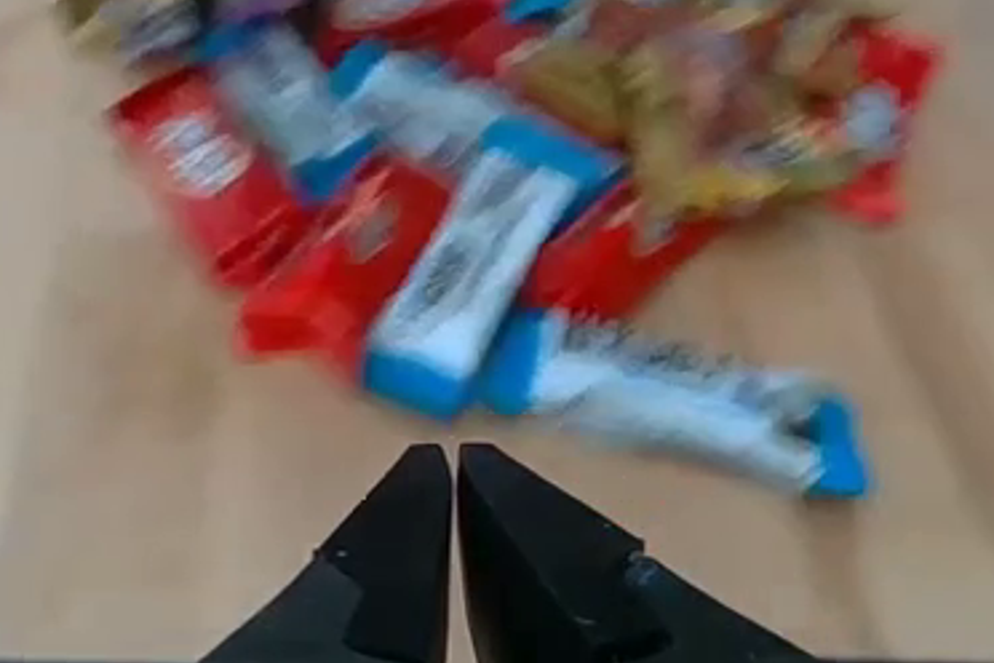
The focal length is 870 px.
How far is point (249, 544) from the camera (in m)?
0.196
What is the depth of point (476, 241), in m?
0.231
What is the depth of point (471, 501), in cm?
9.7
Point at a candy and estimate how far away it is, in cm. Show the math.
Pixel: (647, 394)
Edge pixels: (492, 351), (858, 449)
Span in the image = √((858 − 492)² + (449 − 351)²) = 379 px
Real span ≈ 9.2 cm
Depth = focal length × real span / span in the image = 870 × 9.2 / 379 = 21.1 cm
